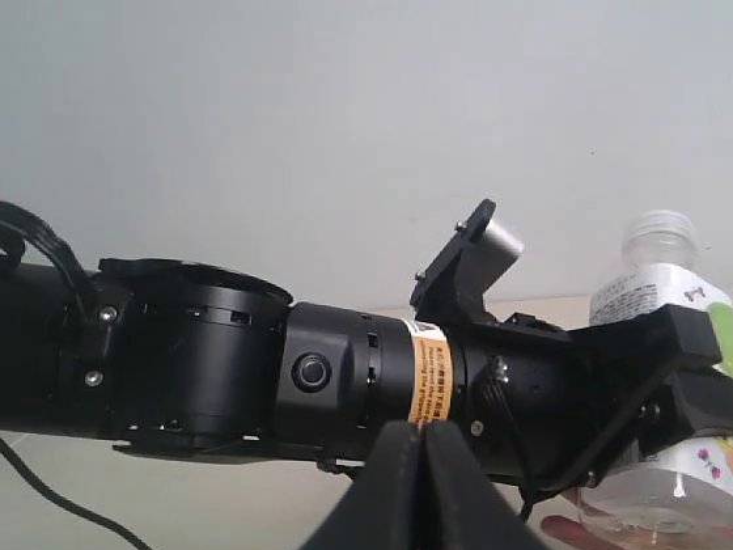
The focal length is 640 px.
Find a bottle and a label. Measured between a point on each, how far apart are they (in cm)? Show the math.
Bottle: at (673, 504), depth ≈ 22.0 cm
Label: at (432, 350), depth ≈ 23.9 cm
Offset in the image plane ≈ 9.5 cm
Depth offset = 23.9 - 22.0 = 1.9 cm
Distance = sqrt(offset in the image plane^2 + depth offset^2) = sqrt(9.5^2 + 1.9^2) = 9.7 cm
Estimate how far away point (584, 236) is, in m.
0.721
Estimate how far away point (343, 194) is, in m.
0.819
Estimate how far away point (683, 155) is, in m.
0.637
